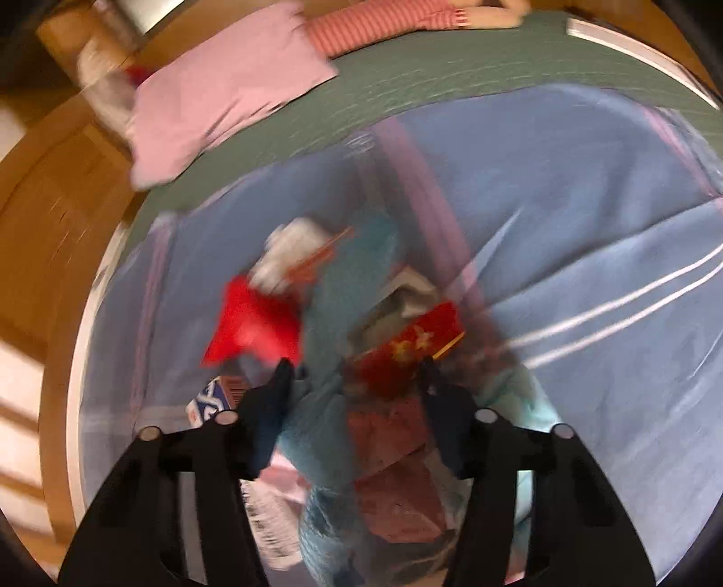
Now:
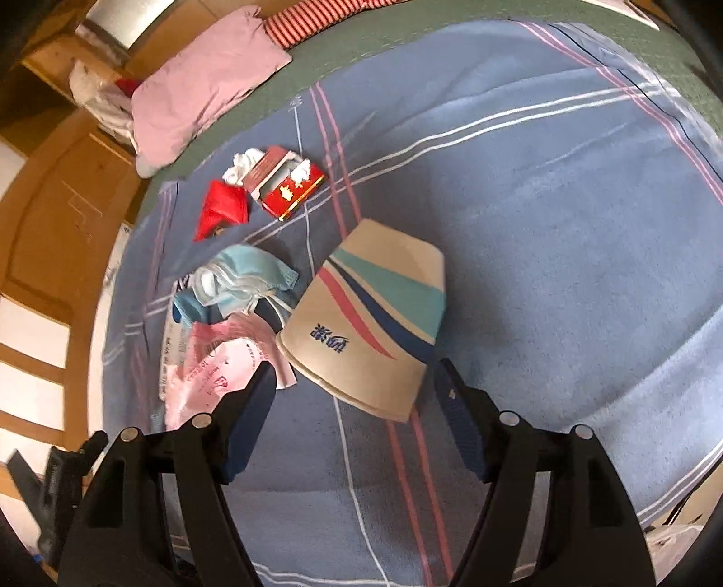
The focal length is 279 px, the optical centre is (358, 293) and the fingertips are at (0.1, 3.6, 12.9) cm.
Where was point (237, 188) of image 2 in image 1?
[279, 299]
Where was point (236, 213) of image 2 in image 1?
[277, 348]
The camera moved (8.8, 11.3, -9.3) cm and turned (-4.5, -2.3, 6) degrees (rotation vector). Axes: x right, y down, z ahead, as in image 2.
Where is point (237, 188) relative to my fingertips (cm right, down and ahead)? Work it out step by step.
Same point in image 1: (279, 299)
Lens distortion: too large to triangulate
Depth by eye ≈ 26.7 cm
Right of the camera ≈ -13.0 cm
Down from the camera ≈ -11.4 cm
From the fingertips = (right, down, depth) - fingertips = (-13.0, -11.4, 26.7) - (0.1, 3.6, 12.9) = (-13.1, -15.0, 13.8) cm
If I closed now, would that point be between the fingertips? no
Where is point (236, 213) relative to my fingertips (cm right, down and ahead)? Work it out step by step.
Same point in image 1: (277, 348)
Lens distortion: too large to triangulate
Depth by eye ≈ 26.3 cm
Right of the camera ≈ -12.8 cm
Down from the camera ≈ -8.4 cm
From the fingertips = (right, down, depth) - fingertips = (-12.8, -8.4, 26.3) - (0.1, 3.6, 12.9) = (-12.9, -12.0, 13.4) cm
If I closed now, would that point be between the fingertips? no
